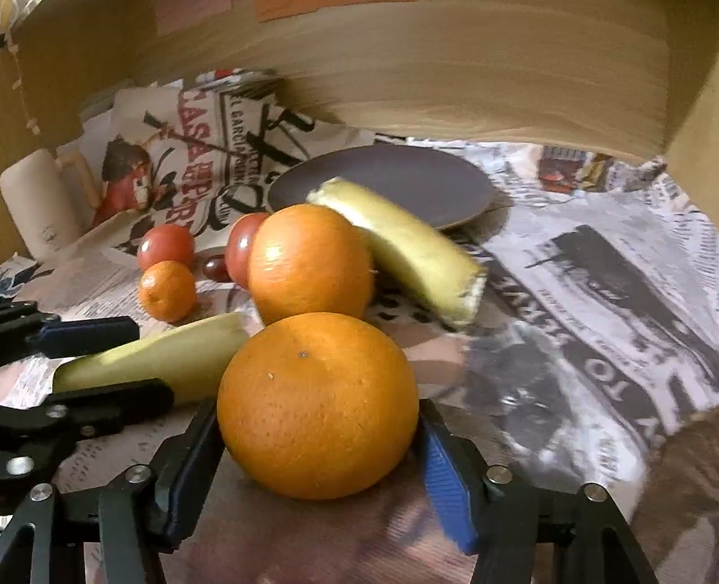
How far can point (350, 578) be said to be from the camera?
0.265 feet

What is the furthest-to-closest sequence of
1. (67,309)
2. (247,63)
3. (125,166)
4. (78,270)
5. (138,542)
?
(247,63) > (125,166) > (78,270) > (67,309) > (138,542)

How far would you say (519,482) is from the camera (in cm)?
7.0

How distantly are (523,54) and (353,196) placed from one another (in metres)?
0.314

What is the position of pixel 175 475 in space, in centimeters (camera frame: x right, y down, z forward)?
(-4.2, 4.3, 6.5)

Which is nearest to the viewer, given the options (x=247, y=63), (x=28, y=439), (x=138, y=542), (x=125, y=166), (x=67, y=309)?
(x=138, y=542)

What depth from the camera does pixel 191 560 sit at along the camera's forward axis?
8.5cm

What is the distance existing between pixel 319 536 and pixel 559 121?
451mm

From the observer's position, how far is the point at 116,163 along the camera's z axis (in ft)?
1.144

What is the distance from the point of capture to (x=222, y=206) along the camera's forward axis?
0.328m

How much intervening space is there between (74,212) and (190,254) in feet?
0.917

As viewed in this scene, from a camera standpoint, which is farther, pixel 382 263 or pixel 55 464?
pixel 382 263

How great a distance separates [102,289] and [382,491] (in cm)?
25.6

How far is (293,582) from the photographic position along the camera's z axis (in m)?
0.080

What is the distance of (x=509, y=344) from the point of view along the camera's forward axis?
16.3 centimetres

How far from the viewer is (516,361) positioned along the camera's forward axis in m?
0.152

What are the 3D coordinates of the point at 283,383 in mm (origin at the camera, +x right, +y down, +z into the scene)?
(-19, 24, 87)

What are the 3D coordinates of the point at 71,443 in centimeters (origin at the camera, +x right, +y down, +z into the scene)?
(-9.6, 5.0, 7.9)

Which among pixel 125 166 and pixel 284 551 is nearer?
pixel 284 551

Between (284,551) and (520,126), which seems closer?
(284,551)

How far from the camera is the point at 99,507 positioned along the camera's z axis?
0.159 feet

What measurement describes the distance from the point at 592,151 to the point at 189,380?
0.467 meters

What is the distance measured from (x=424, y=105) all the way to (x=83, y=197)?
45.4cm
